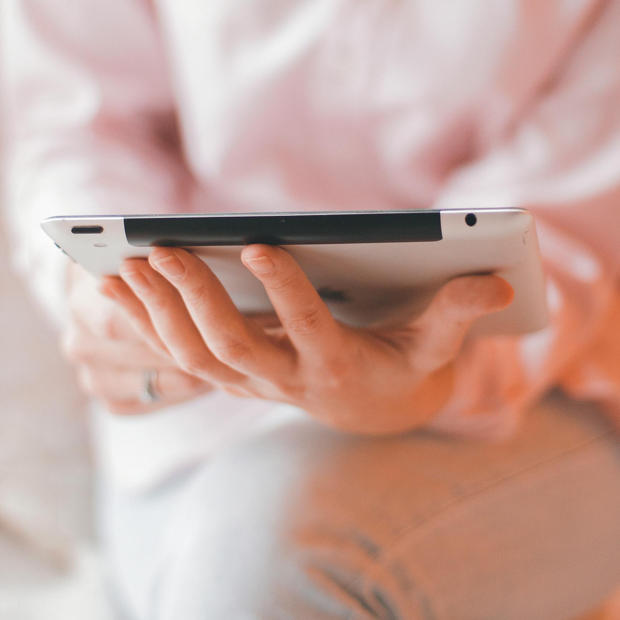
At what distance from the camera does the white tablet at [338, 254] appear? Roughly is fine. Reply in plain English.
From the lens, the white tablet at [338, 254] is about 45 centimetres away.
